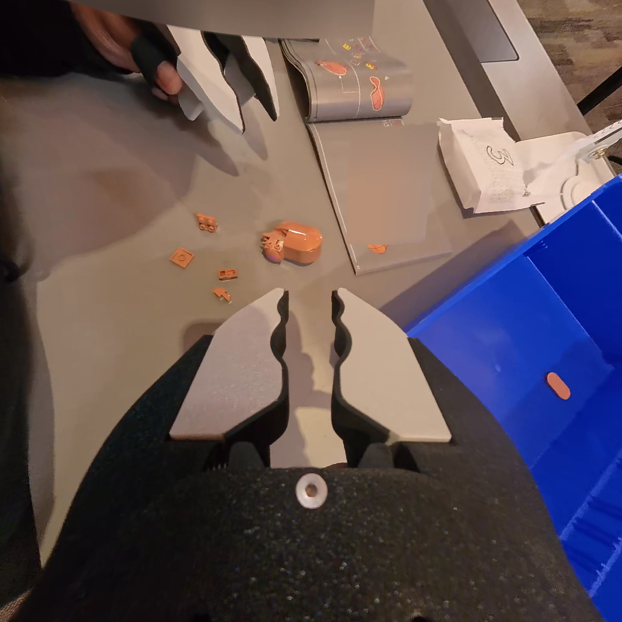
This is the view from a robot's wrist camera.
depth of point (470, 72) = 381 mm
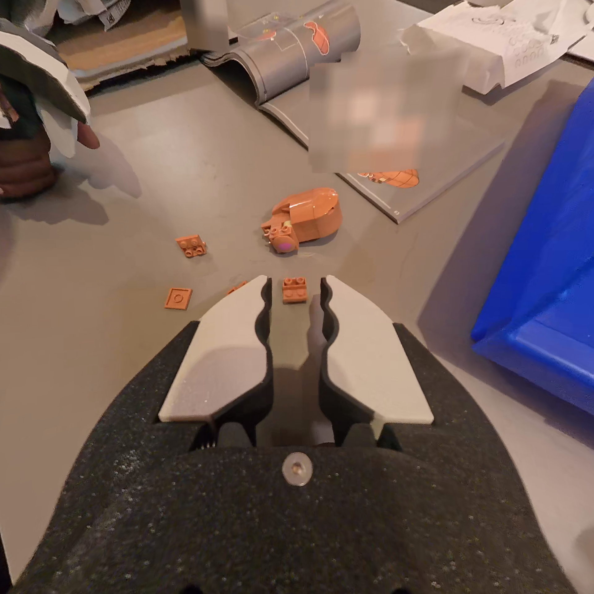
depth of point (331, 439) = 138 mm
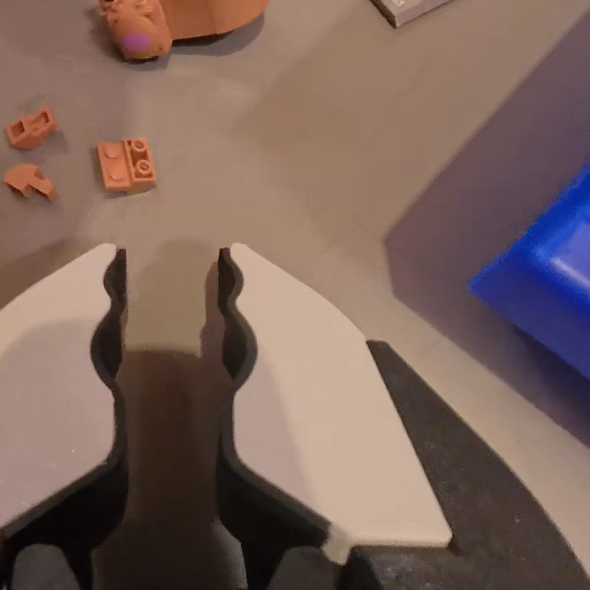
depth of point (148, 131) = 166 mm
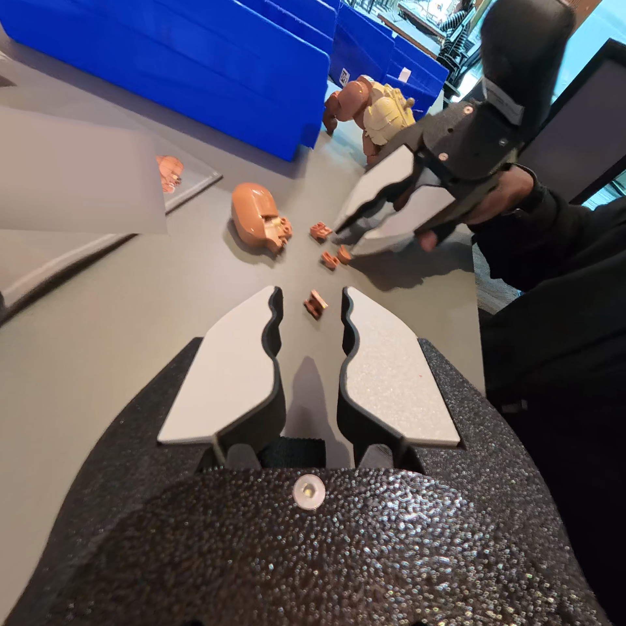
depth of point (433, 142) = 219 mm
